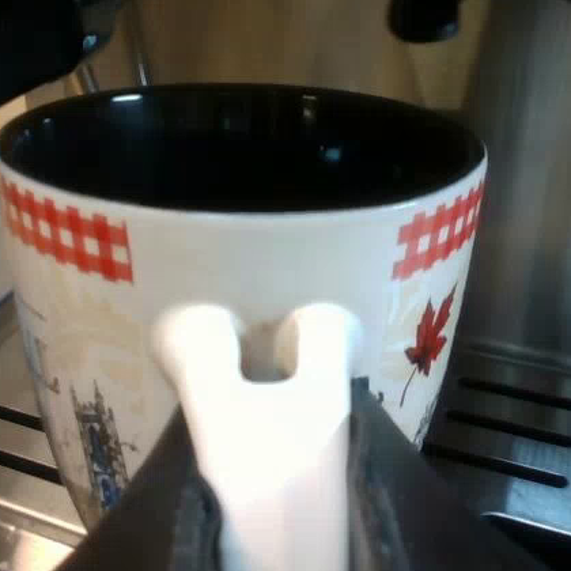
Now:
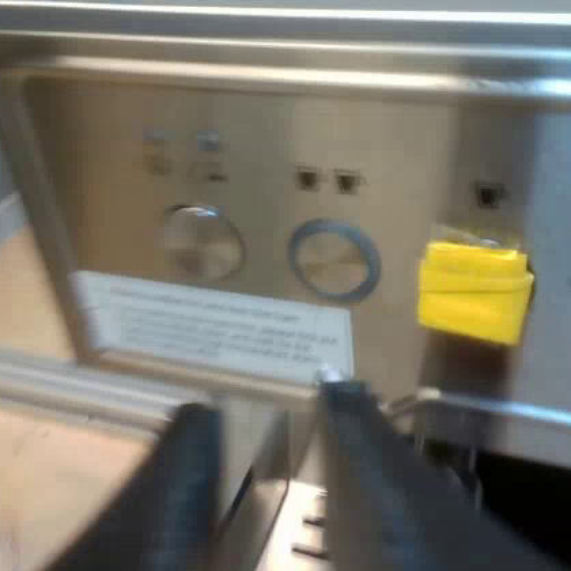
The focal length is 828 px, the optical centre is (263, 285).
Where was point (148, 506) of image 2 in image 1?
on the gripper
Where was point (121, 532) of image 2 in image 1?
on the gripper
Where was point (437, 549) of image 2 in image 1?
on the gripper
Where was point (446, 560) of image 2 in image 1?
on the gripper
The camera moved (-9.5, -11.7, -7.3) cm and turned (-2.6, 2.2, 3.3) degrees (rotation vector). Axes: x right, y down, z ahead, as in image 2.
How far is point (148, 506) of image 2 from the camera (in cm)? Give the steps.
Same point in image 1: it moves with the camera, so can't triangulate
Depth by eye ≈ 8.1 cm
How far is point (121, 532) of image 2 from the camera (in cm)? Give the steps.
Same point in image 1: it moves with the camera, so can't triangulate
Depth by eye ≈ 7.6 cm
